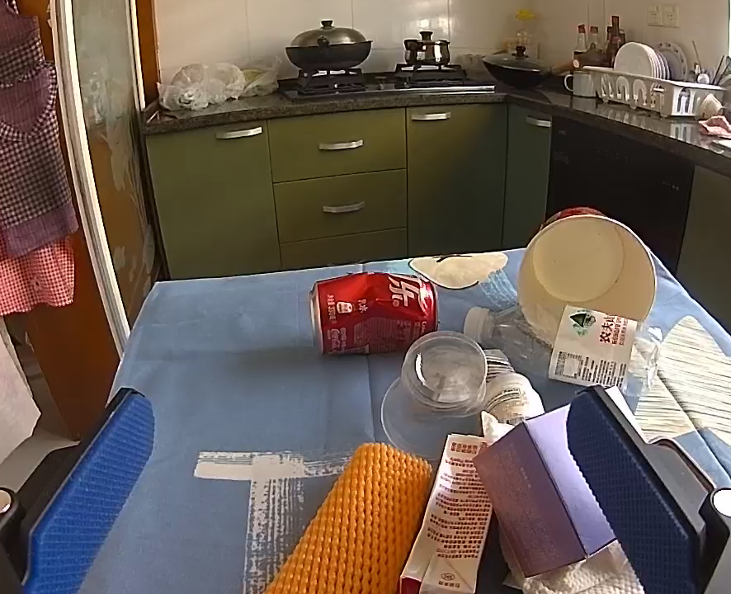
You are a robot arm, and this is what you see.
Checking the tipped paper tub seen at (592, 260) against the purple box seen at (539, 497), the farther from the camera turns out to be the tipped paper tub.
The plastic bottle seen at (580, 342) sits 15 inches from the camera.
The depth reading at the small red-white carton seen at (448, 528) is 10 inches.
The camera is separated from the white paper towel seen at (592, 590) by 8 inches.
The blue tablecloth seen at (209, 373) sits 18 inches from the camera.
